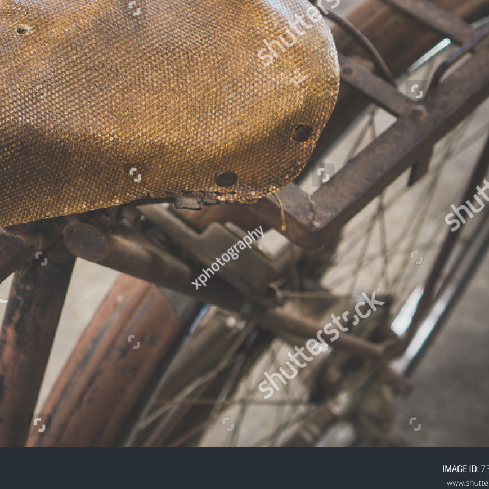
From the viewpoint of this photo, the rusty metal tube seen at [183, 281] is six hundred thirty-eight millimetres away.
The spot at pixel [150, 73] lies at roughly five hundred twenty-nine millimetres from the camera.
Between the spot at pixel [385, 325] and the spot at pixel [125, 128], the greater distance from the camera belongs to the spot at pixel [385, 325].
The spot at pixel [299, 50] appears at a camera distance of five hundred forty millimetres.
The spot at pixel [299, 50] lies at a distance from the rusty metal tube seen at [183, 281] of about one hundred seventy-three millimetres.
